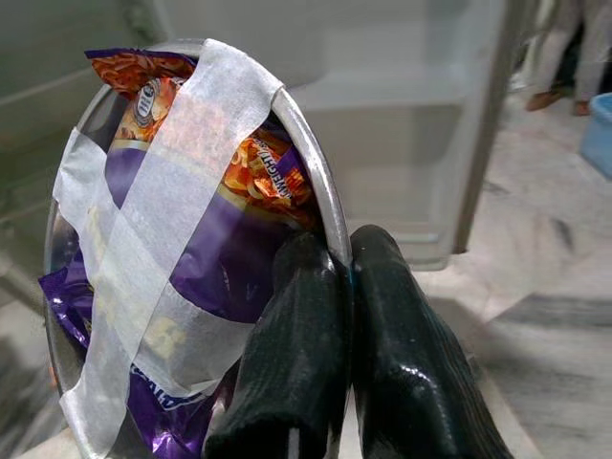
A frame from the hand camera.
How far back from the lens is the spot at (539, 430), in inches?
30 in
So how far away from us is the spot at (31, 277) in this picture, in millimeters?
710 mm
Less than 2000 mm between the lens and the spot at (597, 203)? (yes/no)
Yes
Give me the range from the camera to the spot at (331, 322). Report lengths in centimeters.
6 cm
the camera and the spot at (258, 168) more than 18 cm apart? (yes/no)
No
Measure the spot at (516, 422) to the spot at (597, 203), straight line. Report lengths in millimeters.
679 mm
